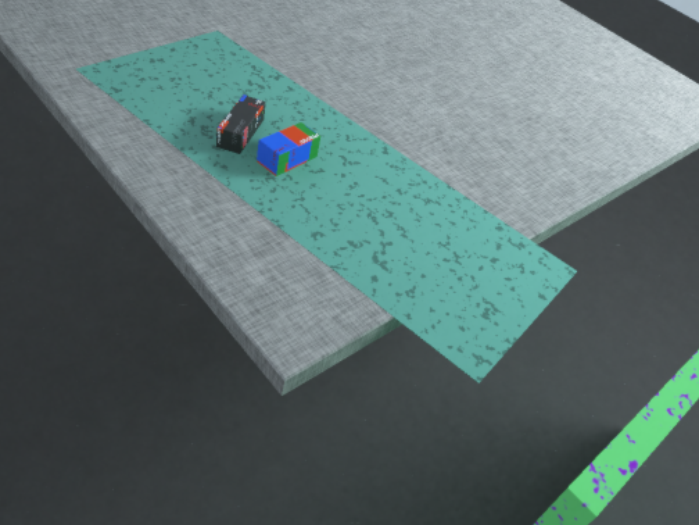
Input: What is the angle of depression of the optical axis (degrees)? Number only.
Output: 45
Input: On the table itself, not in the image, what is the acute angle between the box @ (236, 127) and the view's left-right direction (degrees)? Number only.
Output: 76
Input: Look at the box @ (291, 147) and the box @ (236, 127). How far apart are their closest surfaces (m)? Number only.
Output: 0.024
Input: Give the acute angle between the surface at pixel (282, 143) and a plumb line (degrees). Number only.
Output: 89
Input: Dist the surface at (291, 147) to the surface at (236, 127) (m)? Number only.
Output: 0.077
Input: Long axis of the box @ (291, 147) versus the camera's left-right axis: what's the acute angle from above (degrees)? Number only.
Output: 48
